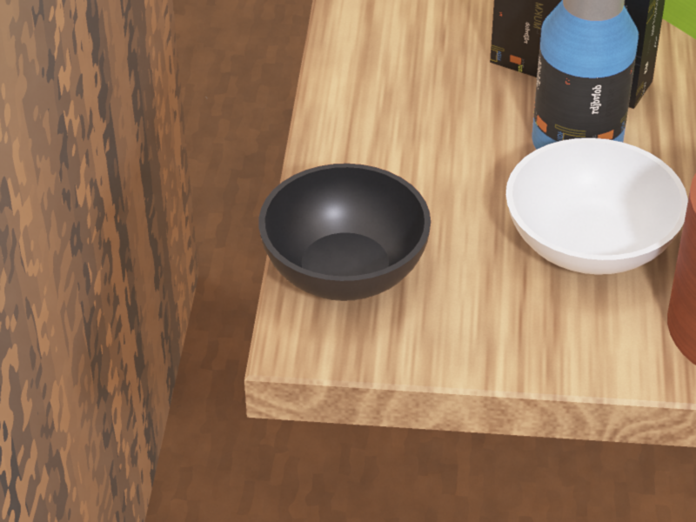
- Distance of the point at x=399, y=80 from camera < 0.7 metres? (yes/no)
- No.
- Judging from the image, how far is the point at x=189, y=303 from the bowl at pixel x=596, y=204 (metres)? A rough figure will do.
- 0.9 metres.
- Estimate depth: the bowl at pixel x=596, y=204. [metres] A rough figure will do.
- 0.9 metres.
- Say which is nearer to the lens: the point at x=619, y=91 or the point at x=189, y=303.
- The point at x=619, y=91.
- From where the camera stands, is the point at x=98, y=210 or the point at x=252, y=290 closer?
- The point at x=98, y=210.
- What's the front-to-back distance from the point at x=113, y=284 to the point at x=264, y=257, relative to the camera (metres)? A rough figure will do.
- 0.4 metres.
